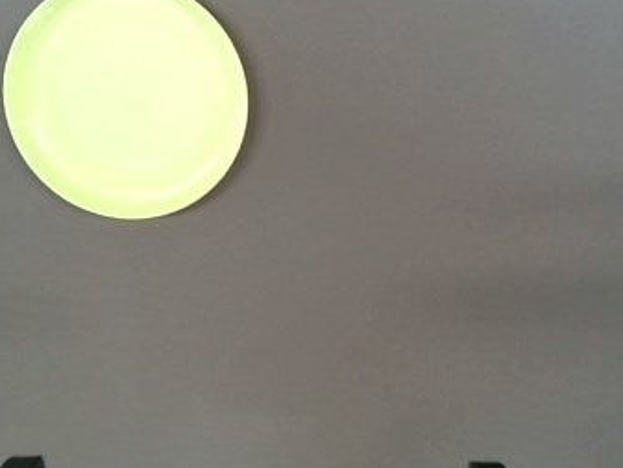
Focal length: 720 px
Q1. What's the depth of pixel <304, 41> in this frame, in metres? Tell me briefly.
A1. Around 0.550 m.

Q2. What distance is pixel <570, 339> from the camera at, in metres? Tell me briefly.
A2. Roughly 0.626 m.

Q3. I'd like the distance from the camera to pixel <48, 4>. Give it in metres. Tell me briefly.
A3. Roughly 0.524 m from the viewpoint.

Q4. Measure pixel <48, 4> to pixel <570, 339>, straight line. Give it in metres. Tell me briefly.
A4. I'd say 0.506 m.

